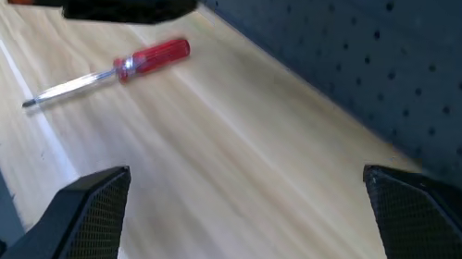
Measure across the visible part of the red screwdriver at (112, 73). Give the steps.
True size ≈ 17.8 cm
Edges: (24, 108), (188, 44)
Apparent size = sqrt((188 - 24)^2 + (108 - 44)^2) = 176 px
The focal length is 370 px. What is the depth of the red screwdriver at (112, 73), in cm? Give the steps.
Depth = focal length * true size / apparent size = 370 * 17.8 / 176 = 37.4 cm
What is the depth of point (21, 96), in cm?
36.9
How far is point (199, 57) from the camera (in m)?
0.403
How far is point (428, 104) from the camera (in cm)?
27.3
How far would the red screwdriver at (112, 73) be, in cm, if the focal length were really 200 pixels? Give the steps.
Depth = focal length * true size / apparent size = 200 * 17.8 / 176 = 20.2 cm
